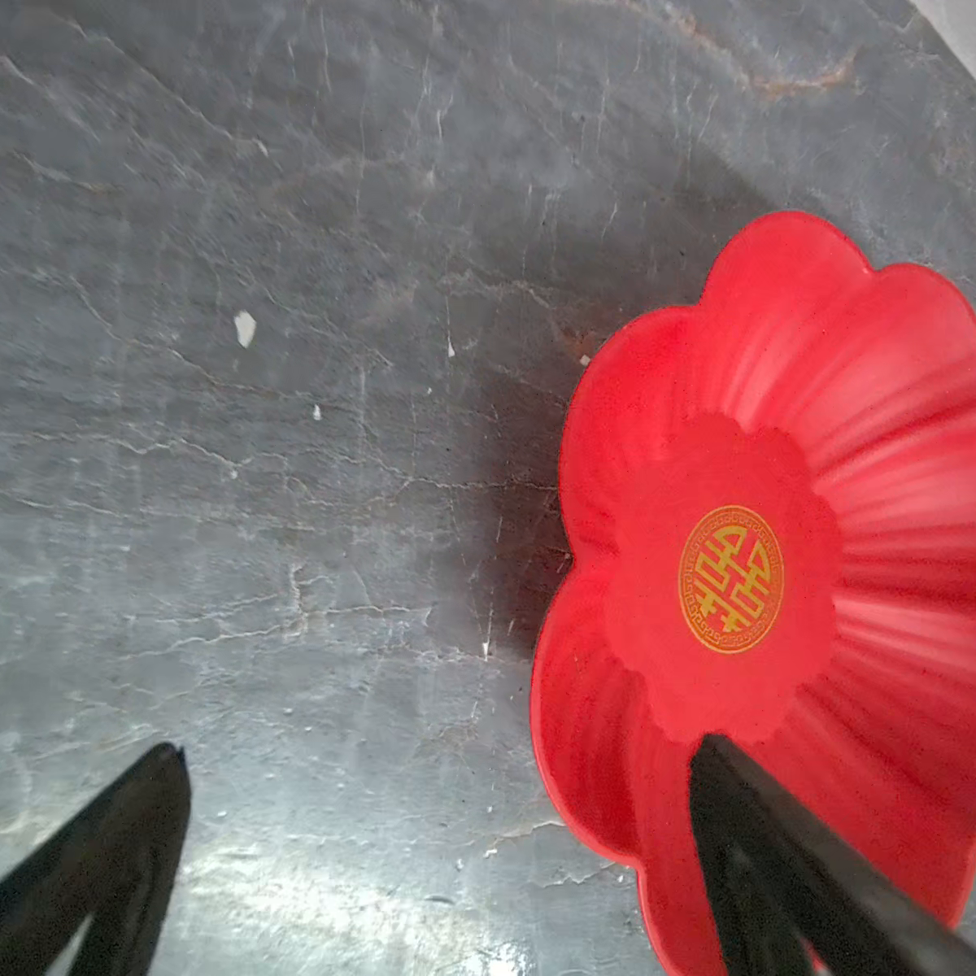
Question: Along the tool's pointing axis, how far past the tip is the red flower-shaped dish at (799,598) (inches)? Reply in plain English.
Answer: Roughly 5.5 inches ahead of the tips.

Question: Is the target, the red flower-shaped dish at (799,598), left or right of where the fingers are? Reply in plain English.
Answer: Should be right.

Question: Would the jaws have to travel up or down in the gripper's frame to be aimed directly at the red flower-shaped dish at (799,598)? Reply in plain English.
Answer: Go down.

